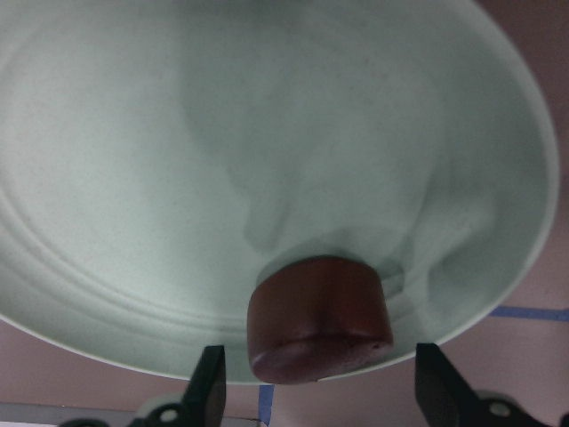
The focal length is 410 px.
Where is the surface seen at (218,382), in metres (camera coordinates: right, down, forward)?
(-0.023, 0.056, 0.136)

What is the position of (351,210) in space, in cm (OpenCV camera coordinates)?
(2.2, -0.1, 14.5)

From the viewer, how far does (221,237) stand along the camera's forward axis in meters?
0.158

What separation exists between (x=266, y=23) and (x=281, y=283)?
9.7cm

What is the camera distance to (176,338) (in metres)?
0.201

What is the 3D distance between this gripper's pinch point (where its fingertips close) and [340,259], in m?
0.041

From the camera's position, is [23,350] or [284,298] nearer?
[284,298]

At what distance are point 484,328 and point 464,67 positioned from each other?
16.4 centimetres

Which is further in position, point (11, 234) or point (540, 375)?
point (540, 375)

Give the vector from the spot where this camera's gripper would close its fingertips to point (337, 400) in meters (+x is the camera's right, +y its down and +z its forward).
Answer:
(0.023, 0.077, 0.135)

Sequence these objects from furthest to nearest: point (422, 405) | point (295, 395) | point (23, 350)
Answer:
point (295, 395)
point (23, 350)
point (422, 405)

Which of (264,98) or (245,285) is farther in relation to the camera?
(245,285)

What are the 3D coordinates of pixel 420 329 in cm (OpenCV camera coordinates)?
(5.4, 4.8, 17.0)

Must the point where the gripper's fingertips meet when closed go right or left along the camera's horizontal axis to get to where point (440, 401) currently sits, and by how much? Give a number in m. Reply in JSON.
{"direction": "right", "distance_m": 0.035}

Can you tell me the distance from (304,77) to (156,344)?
150 mm

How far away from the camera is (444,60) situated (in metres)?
0.092

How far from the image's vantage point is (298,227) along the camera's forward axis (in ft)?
0.502

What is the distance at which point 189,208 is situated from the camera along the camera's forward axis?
14.7 centimetres

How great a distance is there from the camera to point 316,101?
0.114 meters

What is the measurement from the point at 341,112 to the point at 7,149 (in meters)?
0.104

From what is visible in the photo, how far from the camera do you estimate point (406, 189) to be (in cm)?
13.7

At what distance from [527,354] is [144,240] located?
214 mm

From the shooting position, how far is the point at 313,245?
0.160 metres

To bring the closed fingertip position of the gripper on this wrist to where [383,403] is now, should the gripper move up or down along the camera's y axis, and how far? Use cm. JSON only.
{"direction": "down", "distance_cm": 7.9}

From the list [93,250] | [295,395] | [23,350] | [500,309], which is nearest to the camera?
[93,250]

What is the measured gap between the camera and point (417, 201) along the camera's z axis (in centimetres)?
14.1

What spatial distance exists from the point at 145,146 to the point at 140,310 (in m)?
0.097
